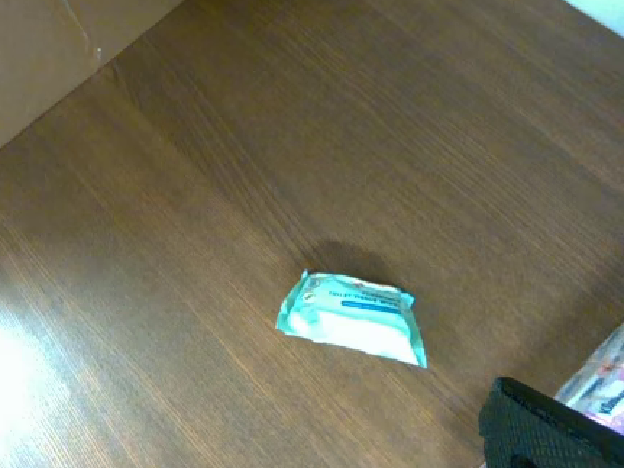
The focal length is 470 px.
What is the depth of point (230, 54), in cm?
53.4
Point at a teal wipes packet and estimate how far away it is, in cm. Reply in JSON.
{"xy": [348, 312], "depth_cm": 39.1}
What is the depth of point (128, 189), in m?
0.497
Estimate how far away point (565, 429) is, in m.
0.070
